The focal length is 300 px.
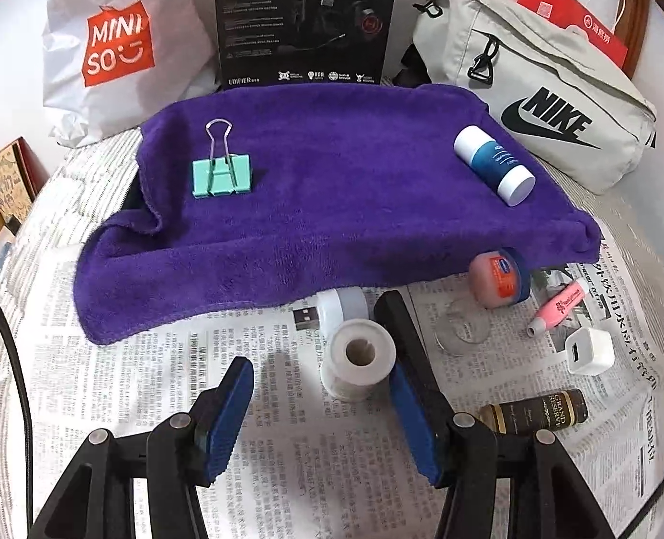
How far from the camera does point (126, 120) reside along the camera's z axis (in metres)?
0.253

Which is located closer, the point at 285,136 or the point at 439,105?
the point at 285,136

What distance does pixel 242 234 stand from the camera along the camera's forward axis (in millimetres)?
173

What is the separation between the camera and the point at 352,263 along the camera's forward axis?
145 millimetres

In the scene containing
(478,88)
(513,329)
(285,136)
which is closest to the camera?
(513,329)

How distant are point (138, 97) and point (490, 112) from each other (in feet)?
1.329

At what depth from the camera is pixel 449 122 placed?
281 millimetres

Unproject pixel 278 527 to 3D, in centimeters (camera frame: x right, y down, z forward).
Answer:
(-2.2, 10.8, 8.7)

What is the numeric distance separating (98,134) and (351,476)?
0.419 m

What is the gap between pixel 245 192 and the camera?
0.637 ft

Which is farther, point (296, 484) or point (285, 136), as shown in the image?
point (285, 136)

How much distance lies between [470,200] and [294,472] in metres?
0.220

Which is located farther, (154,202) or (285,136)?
(285,136)

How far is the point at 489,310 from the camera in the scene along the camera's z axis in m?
0.162

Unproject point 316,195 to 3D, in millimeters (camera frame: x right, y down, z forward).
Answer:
(-10, -51, 197)

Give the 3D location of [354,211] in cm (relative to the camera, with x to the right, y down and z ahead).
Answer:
(1.5, -3.8, 19.1)

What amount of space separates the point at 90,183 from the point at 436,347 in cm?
33.1

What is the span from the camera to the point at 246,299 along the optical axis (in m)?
0.144

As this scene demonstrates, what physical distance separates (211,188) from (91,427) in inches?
6.76

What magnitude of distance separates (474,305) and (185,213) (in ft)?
0.649

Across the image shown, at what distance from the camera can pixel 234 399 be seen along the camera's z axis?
3.53 inches

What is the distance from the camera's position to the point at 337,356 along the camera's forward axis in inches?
4.35

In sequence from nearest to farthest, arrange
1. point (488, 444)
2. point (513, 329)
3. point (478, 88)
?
point (488, 444), point (513, 329), point (478, 88)
